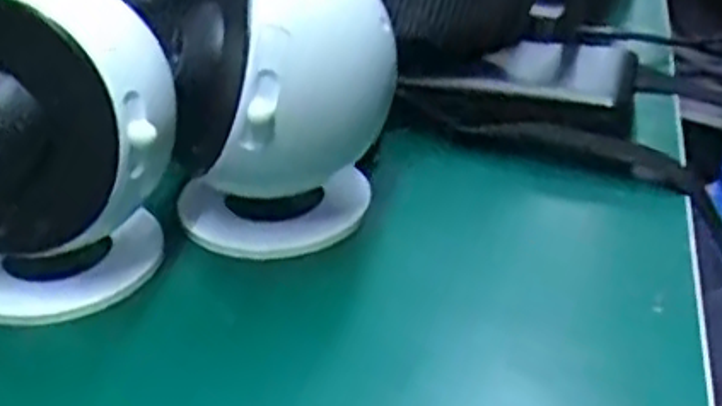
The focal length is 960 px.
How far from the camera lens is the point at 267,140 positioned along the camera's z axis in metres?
0.357

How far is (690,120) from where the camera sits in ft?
2.722

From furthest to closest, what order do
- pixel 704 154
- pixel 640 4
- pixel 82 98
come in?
pixel 704 154 > pixel 640 4 > pixel 82 98

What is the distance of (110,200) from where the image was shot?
347 mm

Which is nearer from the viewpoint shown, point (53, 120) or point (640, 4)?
point (53, 120)

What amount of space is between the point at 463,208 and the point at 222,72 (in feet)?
0.537

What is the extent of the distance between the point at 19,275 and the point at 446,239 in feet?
0.682

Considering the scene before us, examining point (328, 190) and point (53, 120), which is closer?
point (53, 120)

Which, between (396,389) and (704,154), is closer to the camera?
(396,389)

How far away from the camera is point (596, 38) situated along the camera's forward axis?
0.566m

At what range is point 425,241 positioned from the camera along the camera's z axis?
19.40 inches

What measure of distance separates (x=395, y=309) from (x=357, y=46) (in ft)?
0.625

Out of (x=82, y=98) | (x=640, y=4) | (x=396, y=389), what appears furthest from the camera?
(x=640, y=4)

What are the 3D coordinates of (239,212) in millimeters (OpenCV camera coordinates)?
(-53, 4, 418)

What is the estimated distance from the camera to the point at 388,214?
49.4 cm

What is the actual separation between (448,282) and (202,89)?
190 millimetres

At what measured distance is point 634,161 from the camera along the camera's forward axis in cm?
45.0

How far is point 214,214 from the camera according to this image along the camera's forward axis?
16.25 inches

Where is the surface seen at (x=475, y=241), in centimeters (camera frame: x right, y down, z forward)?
(5.8, 1.9, 48.5)

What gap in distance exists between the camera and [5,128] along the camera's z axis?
0.335 meters

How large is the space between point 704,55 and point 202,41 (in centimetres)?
51.7

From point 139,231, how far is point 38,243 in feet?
0.213

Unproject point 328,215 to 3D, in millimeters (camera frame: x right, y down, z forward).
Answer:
(-14, 6, 419)
